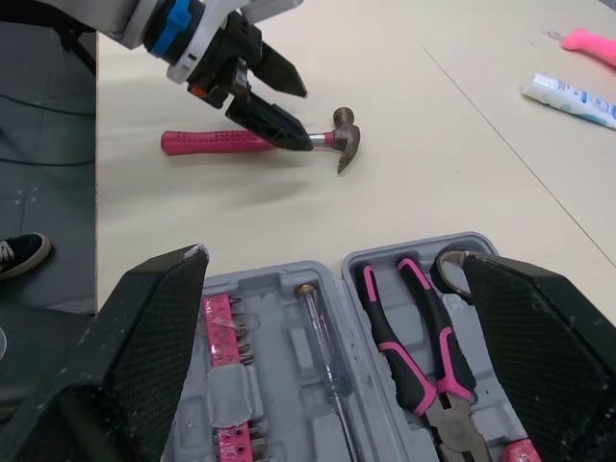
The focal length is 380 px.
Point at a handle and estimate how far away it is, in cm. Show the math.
Location: (416, 394)
Opposite edges: (355, 279), (425, 411)
Apparent size = sqrt((425 - 355)**2 + (411 - 279)**2) = 149 px
True size ~ 8.9 cm
Depth = focal length * true size / apparent size = 380 * 8.9 / 149 = 22.7 cm
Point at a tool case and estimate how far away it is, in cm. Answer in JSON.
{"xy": [279, 390], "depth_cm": 22.0}
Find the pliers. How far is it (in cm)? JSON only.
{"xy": [441, 404], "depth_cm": 21.8}
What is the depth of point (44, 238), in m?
1.026
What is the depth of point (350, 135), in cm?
34.1
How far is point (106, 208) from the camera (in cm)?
29.3
